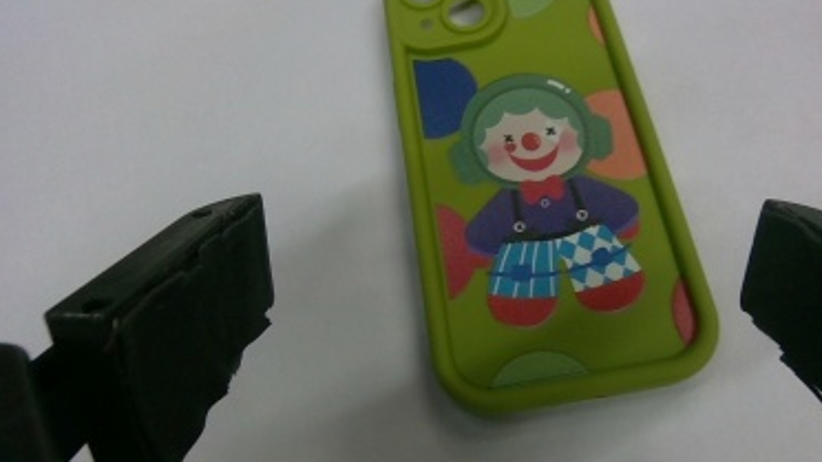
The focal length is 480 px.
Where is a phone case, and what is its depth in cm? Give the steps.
Pixel: (571, 312)
Endpoints: (411, 195), (659, 151)
Apparent size = √((659 - 411)² + (195 - 151)²) = 252 px
Actual size ≈ 7.4 cm
Depth = focal length · actual size / apparent size = 480 · 7.4 / 252 = 14.1 cm
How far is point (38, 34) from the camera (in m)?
0.189
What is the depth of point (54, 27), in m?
0.189
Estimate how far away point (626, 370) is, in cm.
12.2
